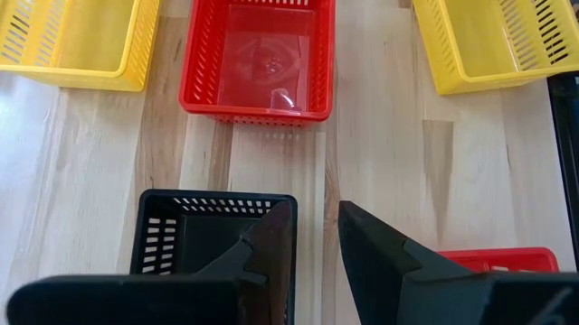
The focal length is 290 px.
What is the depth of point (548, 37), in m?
0.277
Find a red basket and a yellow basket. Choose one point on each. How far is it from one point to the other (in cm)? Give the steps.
Red basket: pixel (258, 79), depth ≈ 29.1 cm
Yellow basket: pixel (77, 41), depth ≈ 29.3 cm
Offset across the image ≈ 18.8 cm
Depth offset = 29.3 - 29.1 = 0.2 cm
Distance = sqrt(offset across the image^2 + depth offset^2) = sqrt(18.8^2 + 0.2^2) = 18.8 cm
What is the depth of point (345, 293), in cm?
25.3
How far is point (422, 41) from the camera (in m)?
0.311
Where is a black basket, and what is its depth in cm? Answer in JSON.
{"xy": [194, 222], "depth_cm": 26.0}
